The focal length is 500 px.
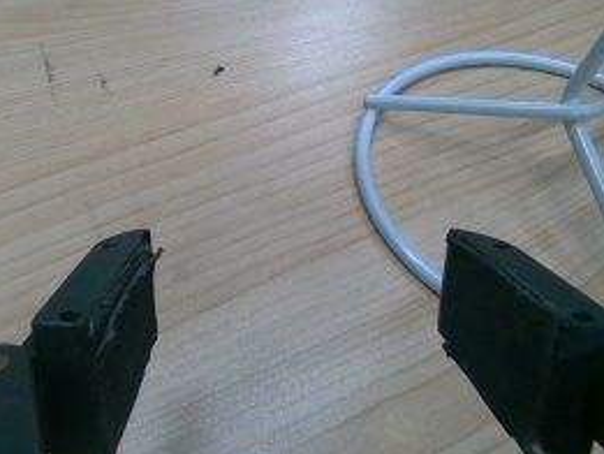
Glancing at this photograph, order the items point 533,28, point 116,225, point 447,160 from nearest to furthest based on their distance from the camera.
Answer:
point 116,225 < point 447,160 < point 533,28

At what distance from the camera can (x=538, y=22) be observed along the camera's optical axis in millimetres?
255

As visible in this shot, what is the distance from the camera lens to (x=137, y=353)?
86 mm

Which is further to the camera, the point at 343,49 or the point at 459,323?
the point at 343,49

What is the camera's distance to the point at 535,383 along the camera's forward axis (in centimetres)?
7.6

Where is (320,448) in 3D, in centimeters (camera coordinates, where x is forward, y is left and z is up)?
(13.4, -0.5, -5.9)

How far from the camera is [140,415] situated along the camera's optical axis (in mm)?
133

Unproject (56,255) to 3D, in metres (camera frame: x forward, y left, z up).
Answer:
(0.158, 0.081, -0.010)

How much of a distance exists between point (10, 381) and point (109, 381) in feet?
0.048

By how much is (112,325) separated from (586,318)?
0.067m

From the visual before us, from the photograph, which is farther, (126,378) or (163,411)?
(163,411)

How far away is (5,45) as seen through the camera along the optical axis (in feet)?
0.709

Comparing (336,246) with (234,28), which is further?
(234,28)

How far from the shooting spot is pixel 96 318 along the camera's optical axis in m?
0.067

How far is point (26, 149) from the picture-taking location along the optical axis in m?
0.182

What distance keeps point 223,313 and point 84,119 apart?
10.3 cm

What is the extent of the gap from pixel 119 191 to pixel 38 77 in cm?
7.6

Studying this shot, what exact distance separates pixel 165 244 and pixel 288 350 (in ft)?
0.178

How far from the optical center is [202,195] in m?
0.178

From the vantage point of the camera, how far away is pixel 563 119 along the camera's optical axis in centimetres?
17.9

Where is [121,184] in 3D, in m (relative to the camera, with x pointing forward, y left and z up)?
(0.177, 0.066, 0.016)

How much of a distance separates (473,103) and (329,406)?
0.393 feet

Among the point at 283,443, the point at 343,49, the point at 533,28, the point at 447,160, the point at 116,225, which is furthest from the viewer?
the point at 533,28
